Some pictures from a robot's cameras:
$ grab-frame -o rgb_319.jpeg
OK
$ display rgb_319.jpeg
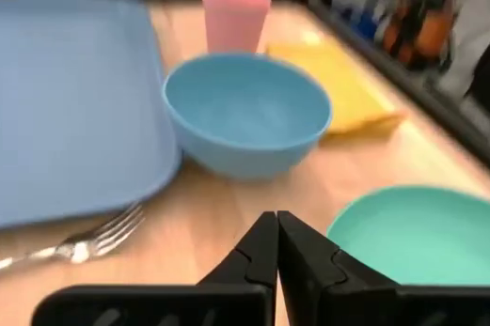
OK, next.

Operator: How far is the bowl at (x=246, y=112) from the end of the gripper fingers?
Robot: approximately 23.1 centimetres
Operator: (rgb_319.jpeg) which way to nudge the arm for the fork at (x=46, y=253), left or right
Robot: left
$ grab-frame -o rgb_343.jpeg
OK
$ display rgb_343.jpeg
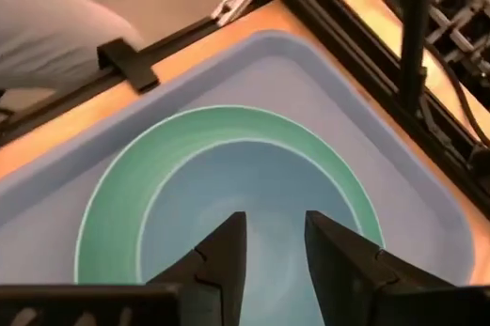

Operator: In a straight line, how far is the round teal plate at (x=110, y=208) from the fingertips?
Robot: approximately 15.2 centimetres
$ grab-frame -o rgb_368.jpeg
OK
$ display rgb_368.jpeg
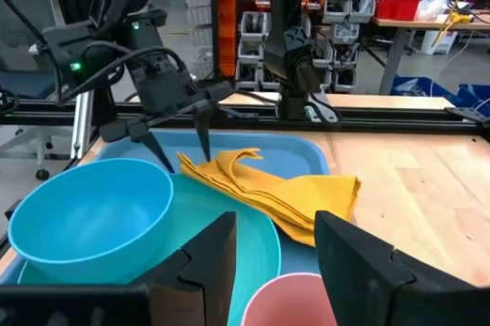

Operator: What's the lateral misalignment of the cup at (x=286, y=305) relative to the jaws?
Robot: right by 2.0 centimetres
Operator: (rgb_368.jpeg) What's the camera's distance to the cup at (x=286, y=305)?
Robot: approximately 22.2 centimetres
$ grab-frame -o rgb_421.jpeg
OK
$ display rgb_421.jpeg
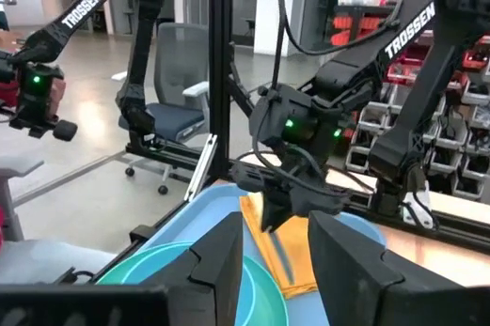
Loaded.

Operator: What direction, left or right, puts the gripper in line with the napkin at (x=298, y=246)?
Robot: right
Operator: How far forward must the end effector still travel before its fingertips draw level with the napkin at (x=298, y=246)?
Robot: approximately 33.0 centimetres
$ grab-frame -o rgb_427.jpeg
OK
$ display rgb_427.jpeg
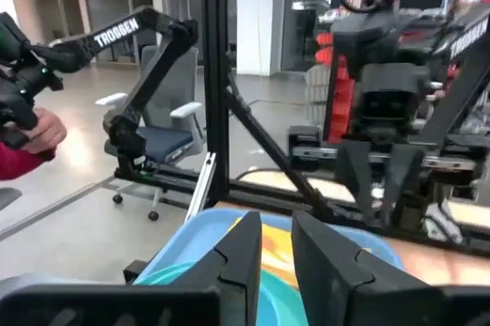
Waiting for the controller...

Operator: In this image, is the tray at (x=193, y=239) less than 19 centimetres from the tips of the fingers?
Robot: no
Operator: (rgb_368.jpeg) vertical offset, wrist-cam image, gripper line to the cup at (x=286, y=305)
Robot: down by 11.5 centimetres
